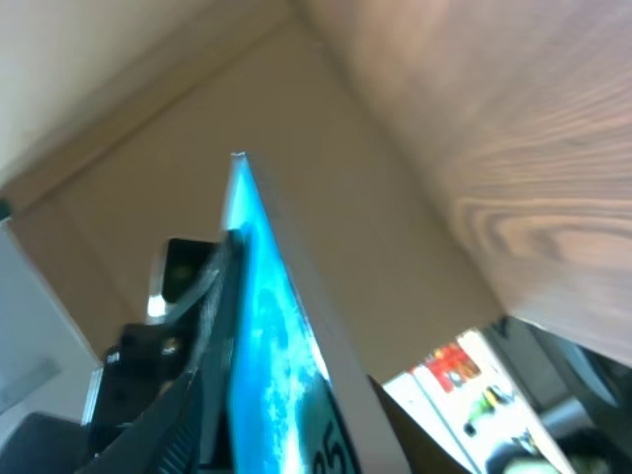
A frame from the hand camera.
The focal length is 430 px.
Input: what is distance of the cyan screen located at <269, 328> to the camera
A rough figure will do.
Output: approximately 4 in
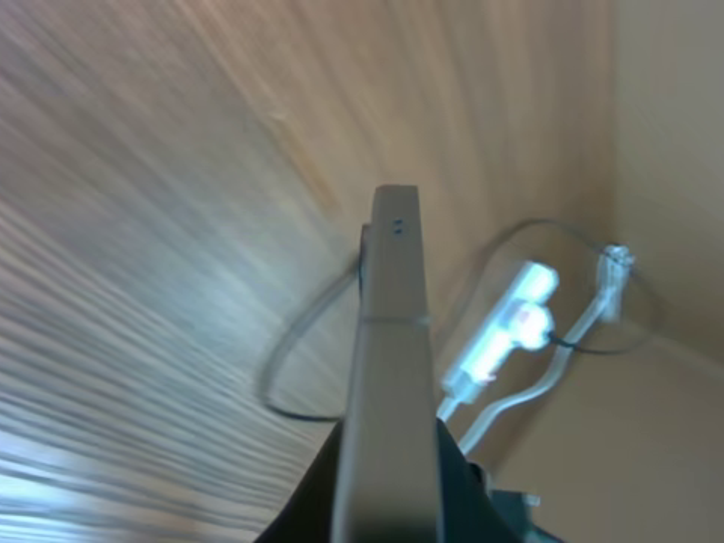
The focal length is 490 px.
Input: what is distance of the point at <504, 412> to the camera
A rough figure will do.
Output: approximately 31 in
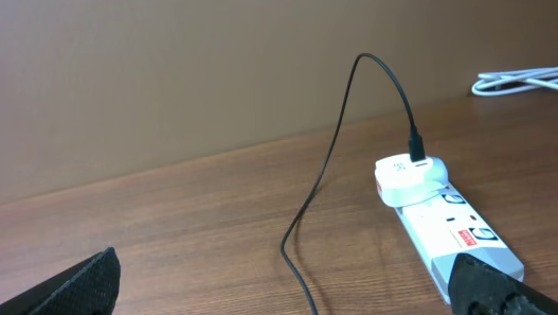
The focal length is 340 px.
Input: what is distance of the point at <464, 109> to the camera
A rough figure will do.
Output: approximately 21 in
